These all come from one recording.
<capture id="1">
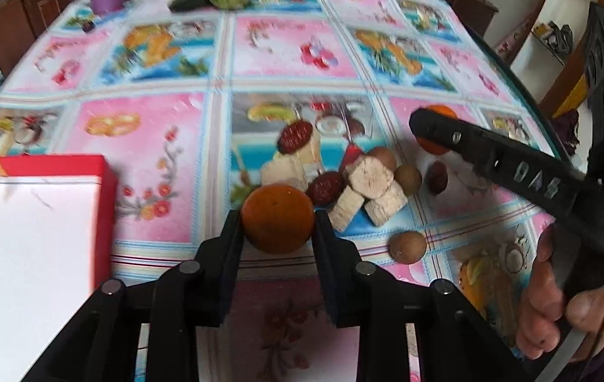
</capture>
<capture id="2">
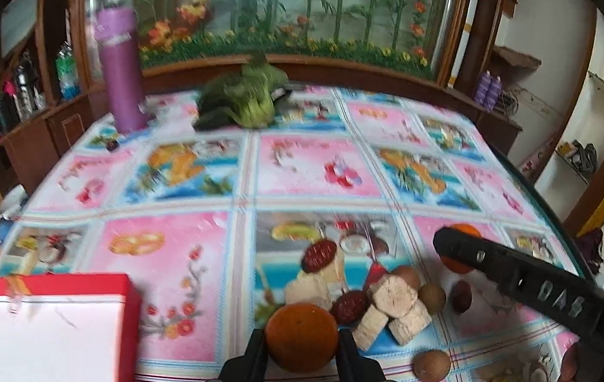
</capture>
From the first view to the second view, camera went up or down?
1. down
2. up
2
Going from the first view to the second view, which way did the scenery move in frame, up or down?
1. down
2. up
1
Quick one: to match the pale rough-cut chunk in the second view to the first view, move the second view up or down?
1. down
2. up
2
